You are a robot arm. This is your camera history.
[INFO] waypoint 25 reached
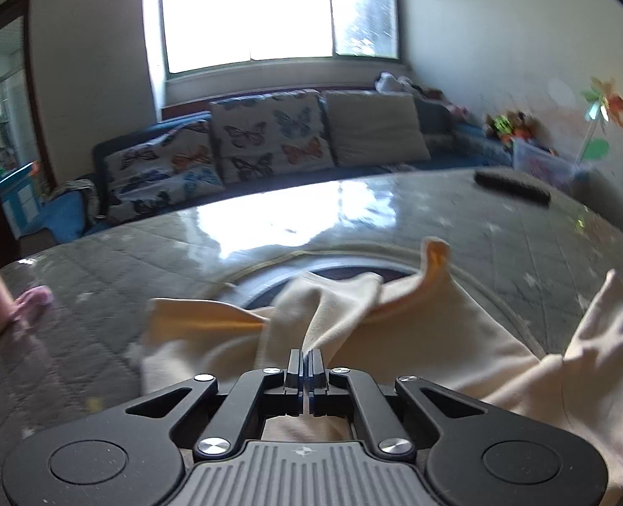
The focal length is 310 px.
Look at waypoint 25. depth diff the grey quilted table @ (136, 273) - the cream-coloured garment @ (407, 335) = 10 centimetres
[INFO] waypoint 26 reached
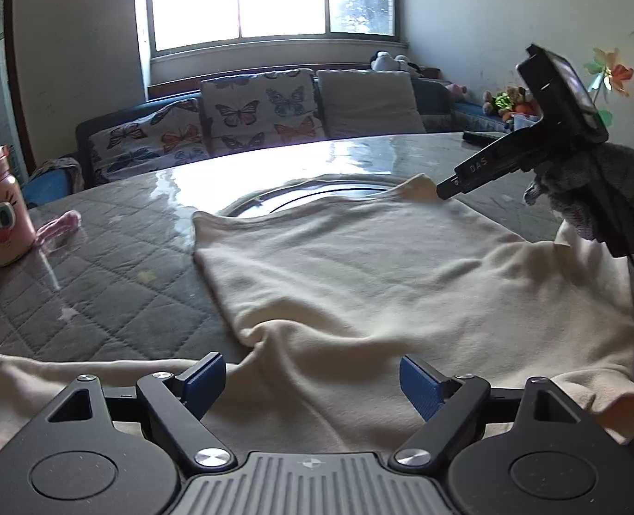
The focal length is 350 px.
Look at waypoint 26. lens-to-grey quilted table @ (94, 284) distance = 26 centimetres
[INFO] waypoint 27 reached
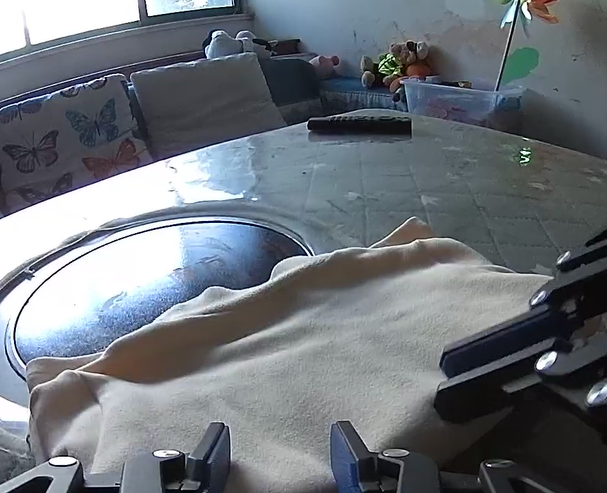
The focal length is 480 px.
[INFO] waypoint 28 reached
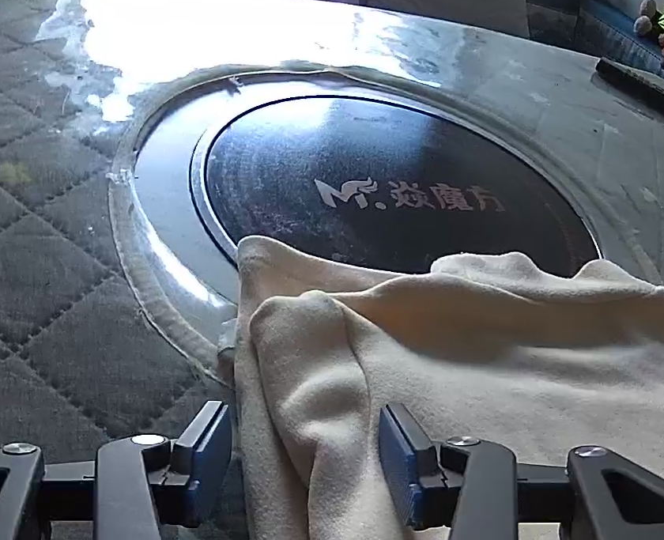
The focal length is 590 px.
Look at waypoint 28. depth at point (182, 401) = 18 centimetres
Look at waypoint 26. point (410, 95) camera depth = 189 centimetres
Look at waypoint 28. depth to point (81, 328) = 19 centimetres
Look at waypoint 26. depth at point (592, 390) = 14 centimetres
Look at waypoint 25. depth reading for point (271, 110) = 155 centimetres
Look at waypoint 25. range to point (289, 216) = 41 centimetres
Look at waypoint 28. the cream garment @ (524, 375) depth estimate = 20 centimetres
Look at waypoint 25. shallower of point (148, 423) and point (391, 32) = Point (148, 423)
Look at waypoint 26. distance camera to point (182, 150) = 154 centimetres
